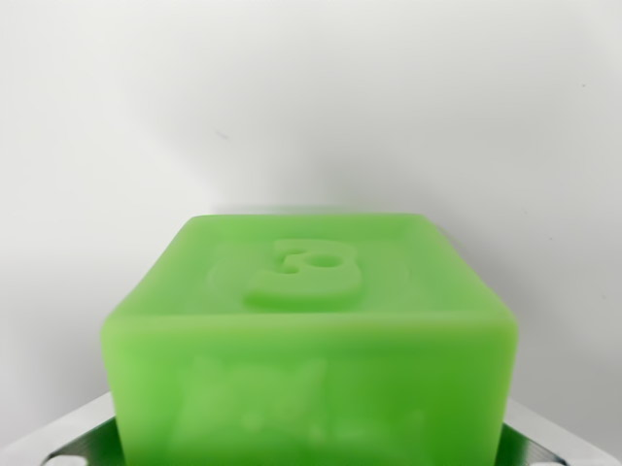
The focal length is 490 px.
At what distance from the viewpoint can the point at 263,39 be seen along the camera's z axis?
0.376ft

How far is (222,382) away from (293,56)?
77 millimetres

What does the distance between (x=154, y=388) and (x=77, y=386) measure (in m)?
0.084

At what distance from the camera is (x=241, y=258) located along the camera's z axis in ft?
0.307

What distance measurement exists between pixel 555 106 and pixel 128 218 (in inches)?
4.30

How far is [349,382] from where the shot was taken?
7.3 centimetres

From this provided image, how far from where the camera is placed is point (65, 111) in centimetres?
11.9

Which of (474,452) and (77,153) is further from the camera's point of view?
(77,153)

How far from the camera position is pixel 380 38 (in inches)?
4.51

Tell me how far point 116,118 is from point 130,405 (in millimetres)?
73

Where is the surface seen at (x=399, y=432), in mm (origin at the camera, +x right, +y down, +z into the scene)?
(13, 31, 77)

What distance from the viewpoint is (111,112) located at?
0.119m

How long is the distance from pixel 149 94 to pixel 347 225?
0.187 ft

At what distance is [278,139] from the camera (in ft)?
0.398

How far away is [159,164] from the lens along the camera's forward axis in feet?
0.403

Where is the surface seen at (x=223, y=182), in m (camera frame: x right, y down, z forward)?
(-0.024, -0.013, 0.124)

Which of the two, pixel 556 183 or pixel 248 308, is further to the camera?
pixel 556 183

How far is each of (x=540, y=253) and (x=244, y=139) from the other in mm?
83

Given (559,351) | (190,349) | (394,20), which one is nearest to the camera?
(190,349)

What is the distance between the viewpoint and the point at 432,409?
0.076 meters

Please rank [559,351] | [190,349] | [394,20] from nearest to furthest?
1. [190,349]
2. [394,20]
3. [559,351]

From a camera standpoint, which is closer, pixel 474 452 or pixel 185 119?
pixel 474 452

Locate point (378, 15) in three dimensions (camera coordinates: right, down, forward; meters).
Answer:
(0.014, -0.050, 0.113)
